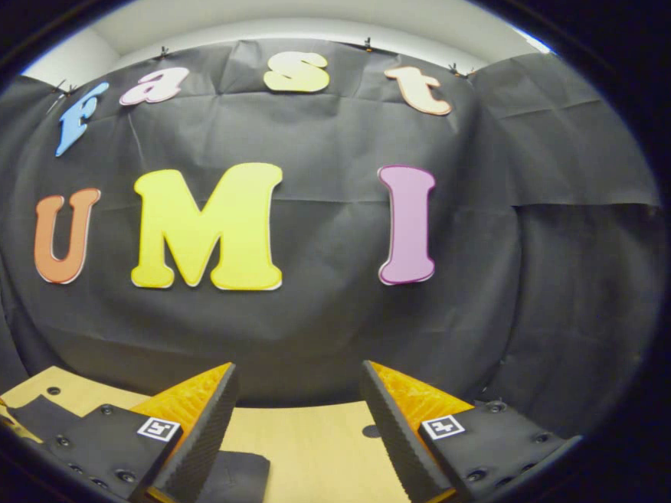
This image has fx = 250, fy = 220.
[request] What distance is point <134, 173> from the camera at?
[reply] 0.443 m
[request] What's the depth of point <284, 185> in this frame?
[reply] 0.542 m
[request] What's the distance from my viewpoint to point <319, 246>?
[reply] 0.549 m
